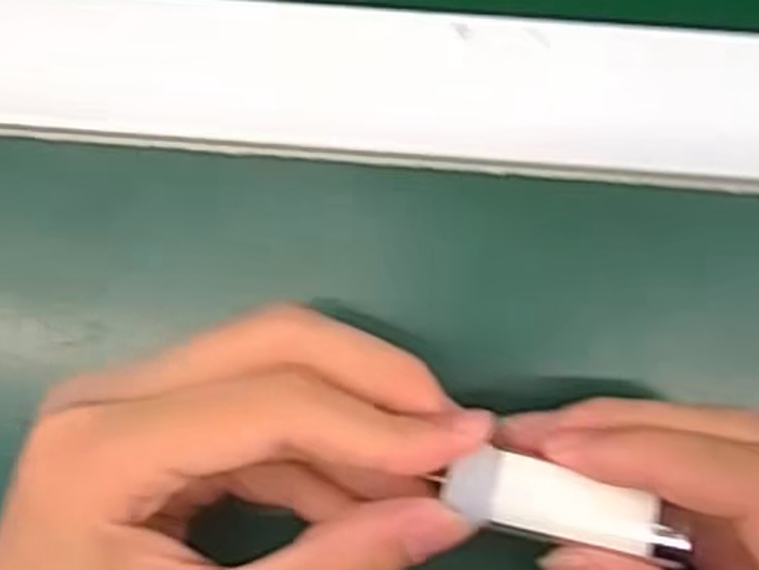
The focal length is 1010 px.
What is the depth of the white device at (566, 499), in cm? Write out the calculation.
Opposite edges: (440, 487), (689, 537)
Real span ≈ 5.5 cm
Span in the image = √((689 − 440)² + (537 − 487)²) = 254 px
Distance = focal length × real span ÷ span in the image = 1010 × 5.5 ÷ 254 = 21.9 cm
